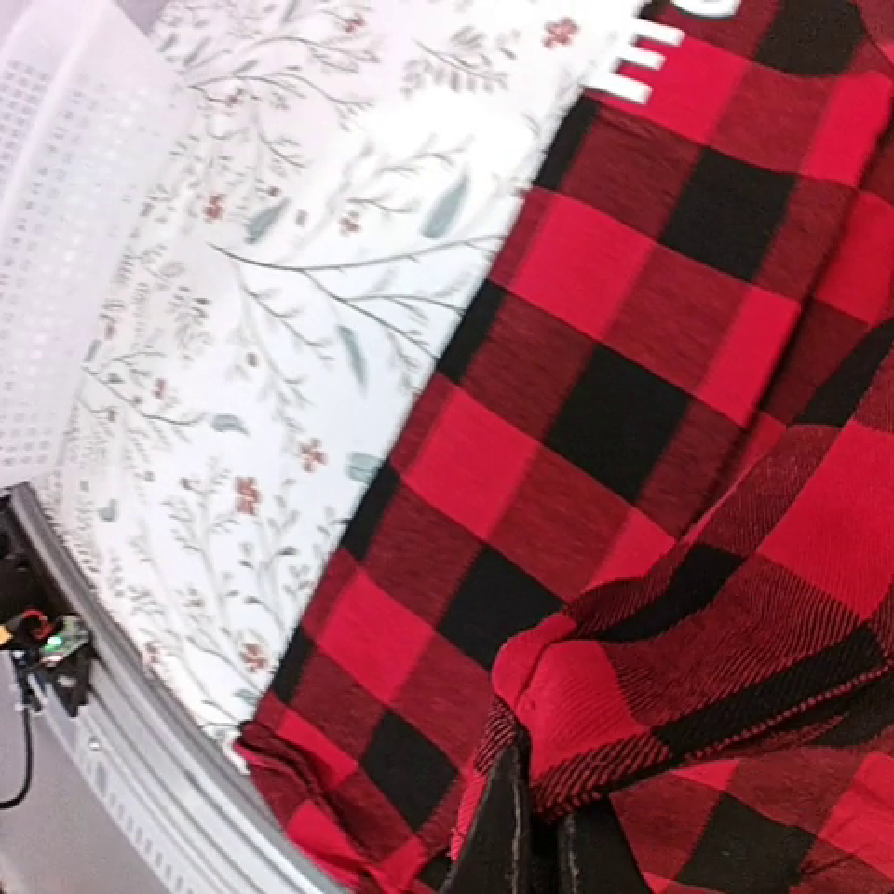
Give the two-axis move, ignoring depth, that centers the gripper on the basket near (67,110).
24.4 centimetres left; 14.3 centimetres up.

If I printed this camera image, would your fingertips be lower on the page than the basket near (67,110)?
Yes.

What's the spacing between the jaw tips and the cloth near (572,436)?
Roughly 12.5 centimetres.

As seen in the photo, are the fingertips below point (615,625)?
Yes.

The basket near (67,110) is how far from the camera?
Roughly 23.6 centimetres.

